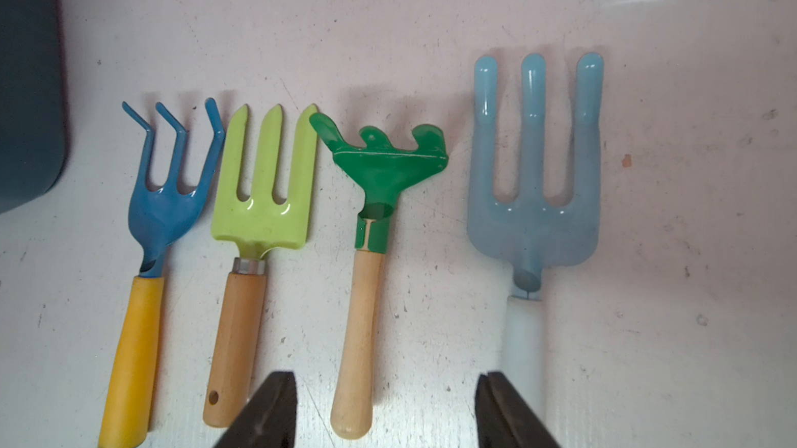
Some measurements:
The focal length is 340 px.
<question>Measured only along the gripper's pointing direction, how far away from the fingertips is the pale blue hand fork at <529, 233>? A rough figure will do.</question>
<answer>9cm</answer>
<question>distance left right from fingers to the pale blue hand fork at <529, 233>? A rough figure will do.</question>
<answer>right by 7cm</answer>
